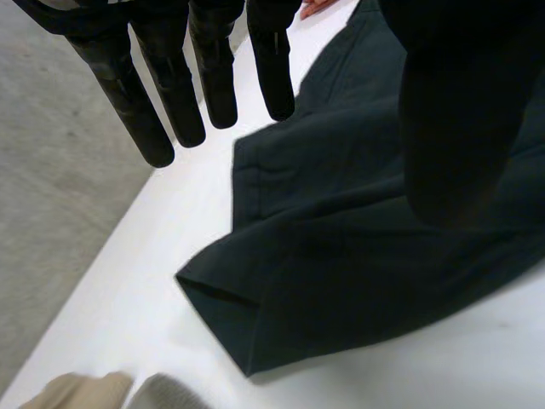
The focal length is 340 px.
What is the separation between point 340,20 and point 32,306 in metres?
0.65

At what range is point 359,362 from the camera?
18.4cm

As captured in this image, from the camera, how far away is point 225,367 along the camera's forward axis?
0.24m

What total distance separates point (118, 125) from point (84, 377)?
0.46m

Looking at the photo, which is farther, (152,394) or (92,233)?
(92,233)

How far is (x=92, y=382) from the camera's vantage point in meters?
0.31

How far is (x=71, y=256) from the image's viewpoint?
56.0 centimetres

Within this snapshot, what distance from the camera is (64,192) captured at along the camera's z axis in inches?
22.00

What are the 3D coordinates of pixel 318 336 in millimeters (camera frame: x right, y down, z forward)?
(28, 78, 202)

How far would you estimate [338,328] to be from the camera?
198mm

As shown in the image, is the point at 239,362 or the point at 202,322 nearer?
the point at 239,362

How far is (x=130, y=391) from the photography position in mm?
288

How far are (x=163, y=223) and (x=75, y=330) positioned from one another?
0.615 ft

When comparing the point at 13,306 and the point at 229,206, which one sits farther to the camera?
the point at 13,306

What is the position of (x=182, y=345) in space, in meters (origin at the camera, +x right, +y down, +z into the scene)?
(-0.077, 0.118, 0.283)

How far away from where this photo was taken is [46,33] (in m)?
0.56

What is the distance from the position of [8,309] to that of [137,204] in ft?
0.81
